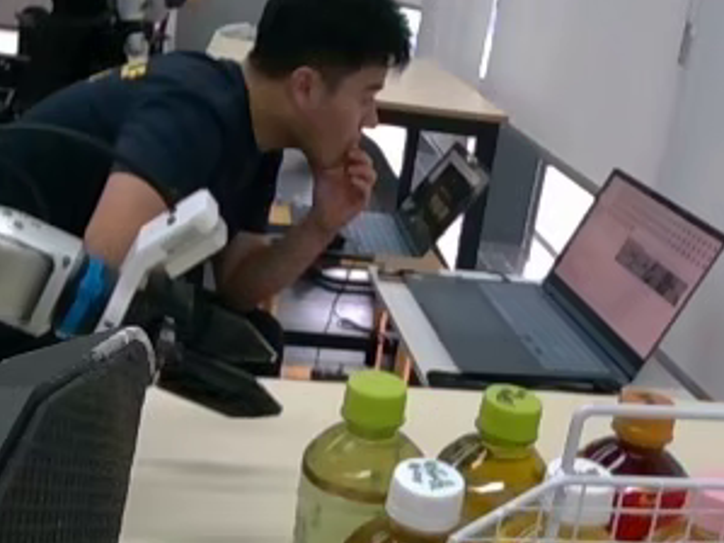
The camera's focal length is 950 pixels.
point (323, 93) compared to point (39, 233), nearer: Point (39, 233)
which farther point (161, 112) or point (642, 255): Point (642, 255)
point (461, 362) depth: 1116 millimetres
